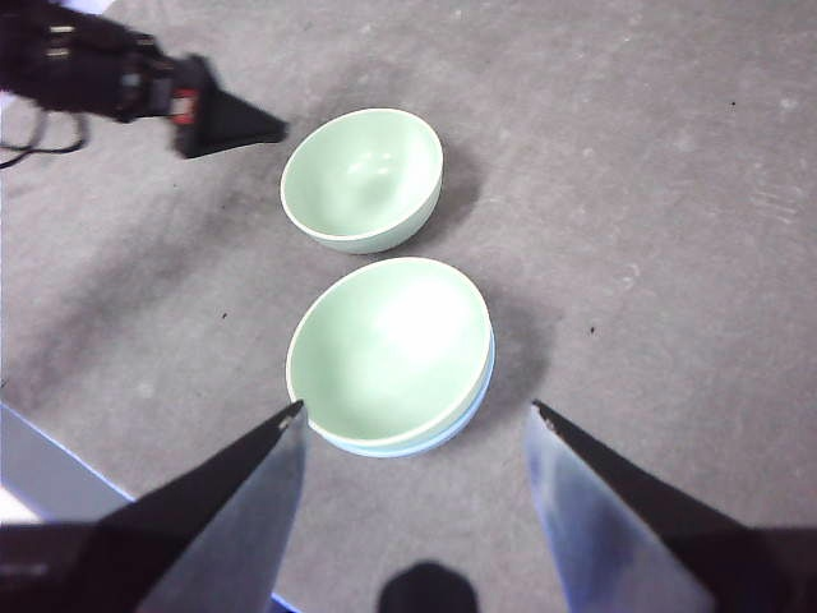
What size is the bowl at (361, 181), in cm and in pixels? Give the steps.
Real size ≈ 13.4 cm
Edge pixels: (281, 181), (441, 181)
Size in pixels = 441 − 281 = 160 px
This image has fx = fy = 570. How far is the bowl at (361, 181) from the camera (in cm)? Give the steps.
Distance from the camera = focal length × real size ÷ size in pixels = 570 × 13.4 ÷ 160 = 47.7 cm
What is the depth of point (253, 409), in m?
0.443
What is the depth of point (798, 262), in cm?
39.9
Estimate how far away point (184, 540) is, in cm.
7.5
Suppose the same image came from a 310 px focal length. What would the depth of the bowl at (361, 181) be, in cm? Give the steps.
Distance from the camera = focal length × real size ÷ size in pixels = 310 × 13.4 ÷ 160 = 26.0 cm
